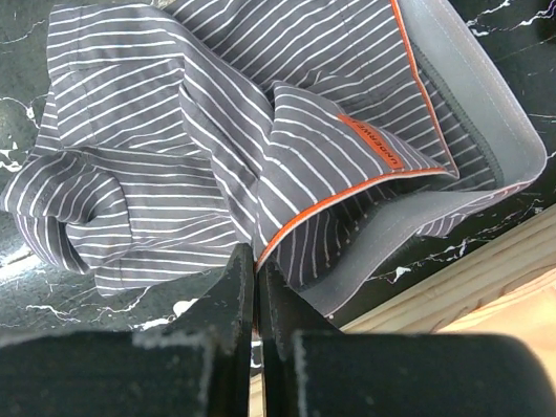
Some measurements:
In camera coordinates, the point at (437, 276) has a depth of 23 cm.
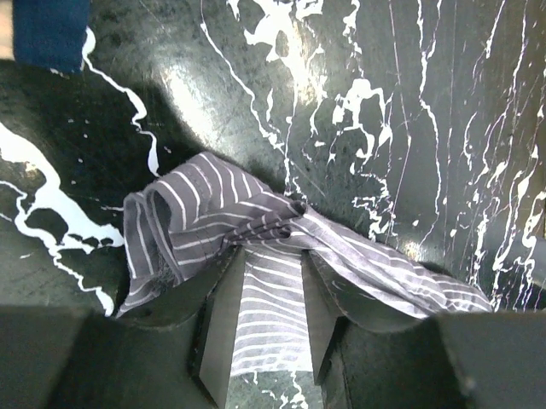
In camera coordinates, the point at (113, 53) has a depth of 10 cm.
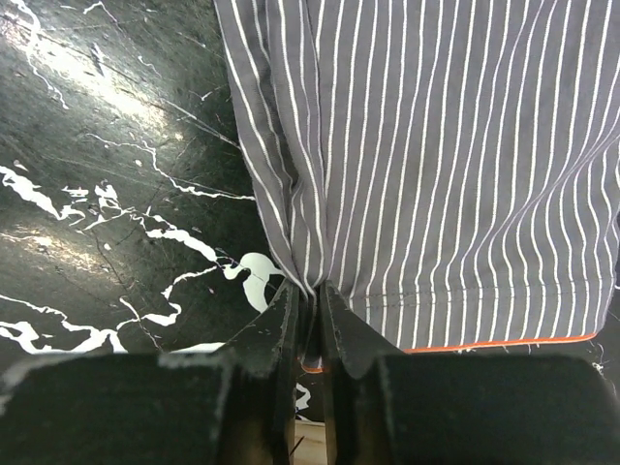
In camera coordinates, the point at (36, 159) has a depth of 12 cm.
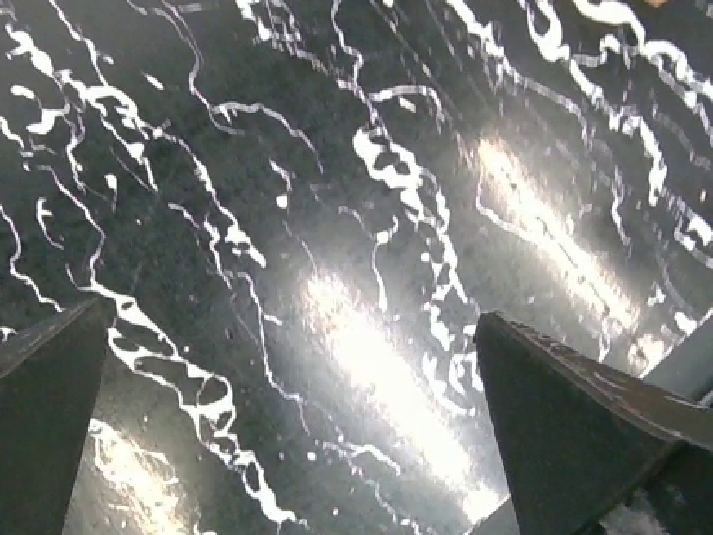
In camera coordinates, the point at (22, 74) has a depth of 32 cm.
